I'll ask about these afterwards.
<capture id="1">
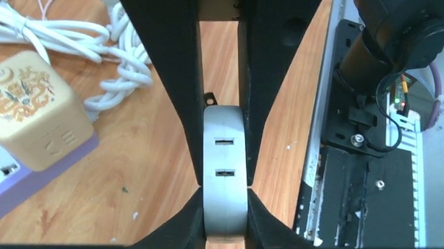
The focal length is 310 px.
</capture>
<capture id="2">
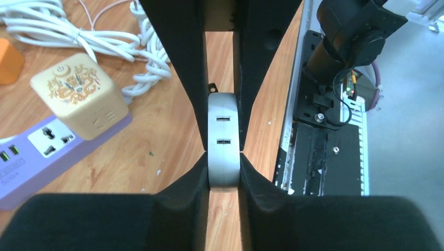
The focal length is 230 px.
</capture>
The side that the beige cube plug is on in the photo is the left.
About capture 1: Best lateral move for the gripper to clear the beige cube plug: right.
